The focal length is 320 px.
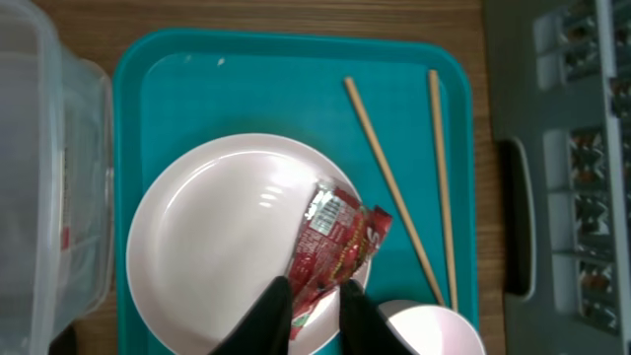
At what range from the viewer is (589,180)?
0.245m

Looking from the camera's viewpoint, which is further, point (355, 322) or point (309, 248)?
point (309, 248)

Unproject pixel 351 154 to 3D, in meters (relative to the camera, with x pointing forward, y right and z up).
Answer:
(0.287, 0.031, 0.022)

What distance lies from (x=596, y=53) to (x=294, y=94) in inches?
9.01

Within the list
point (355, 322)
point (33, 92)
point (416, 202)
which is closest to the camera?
point (355, 322)

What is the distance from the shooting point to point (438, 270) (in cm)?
30.5

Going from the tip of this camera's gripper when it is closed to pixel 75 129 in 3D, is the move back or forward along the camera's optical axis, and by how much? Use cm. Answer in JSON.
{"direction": "forward", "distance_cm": 8.6}

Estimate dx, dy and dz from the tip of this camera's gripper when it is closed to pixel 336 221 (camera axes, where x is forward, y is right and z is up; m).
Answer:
(0.157, 0.017, 0.000)

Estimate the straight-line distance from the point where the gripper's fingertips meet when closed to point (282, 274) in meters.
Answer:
0.180

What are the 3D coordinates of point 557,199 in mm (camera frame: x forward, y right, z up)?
(272, 207, -18)

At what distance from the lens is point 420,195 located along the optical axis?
0.302 m

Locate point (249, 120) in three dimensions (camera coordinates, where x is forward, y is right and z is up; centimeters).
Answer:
(26.7, -5.5, 4.8)

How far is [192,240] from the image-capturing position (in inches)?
9.84

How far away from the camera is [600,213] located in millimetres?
237

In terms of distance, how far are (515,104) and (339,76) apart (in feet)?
0.548

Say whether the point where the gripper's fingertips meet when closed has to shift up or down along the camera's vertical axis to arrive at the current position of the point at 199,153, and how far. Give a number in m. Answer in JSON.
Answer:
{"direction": "up", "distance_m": 0.052}

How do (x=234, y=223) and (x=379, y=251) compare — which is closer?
(x=234, y=223)

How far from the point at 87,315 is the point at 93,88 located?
0.168m

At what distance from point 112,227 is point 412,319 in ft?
0.792

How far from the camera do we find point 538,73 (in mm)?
273

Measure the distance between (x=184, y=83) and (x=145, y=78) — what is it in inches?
1.14

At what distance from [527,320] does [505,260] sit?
2.25 inches

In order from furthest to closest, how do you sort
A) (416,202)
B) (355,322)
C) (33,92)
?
(416,202) → (33,92) → (355,322)

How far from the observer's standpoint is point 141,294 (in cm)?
22.9

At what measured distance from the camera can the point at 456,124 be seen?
300 mm

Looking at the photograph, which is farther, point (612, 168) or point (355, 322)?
point (612, 168)

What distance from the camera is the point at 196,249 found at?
9.87 inches
